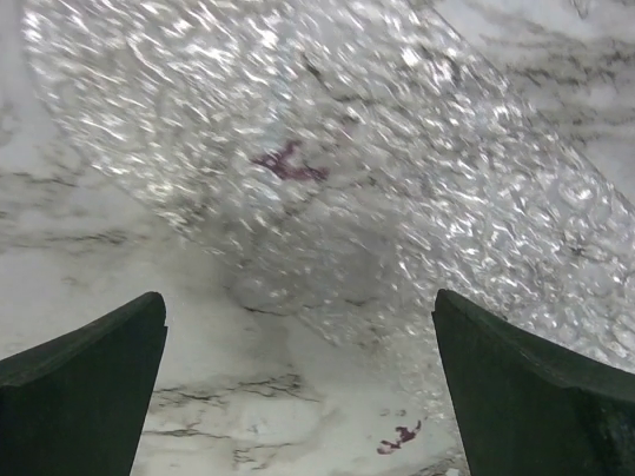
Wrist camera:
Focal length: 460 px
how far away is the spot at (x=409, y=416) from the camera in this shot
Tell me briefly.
The spot at (x=409, y=416) sits about 8.1 inches away.

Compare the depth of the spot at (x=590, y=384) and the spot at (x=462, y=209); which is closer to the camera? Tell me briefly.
The spot at (x=590, y=384) is the nearer one.

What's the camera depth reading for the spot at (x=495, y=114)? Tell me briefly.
Maybe 6.4 inches.

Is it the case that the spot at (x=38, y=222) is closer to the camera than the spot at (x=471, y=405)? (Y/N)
N

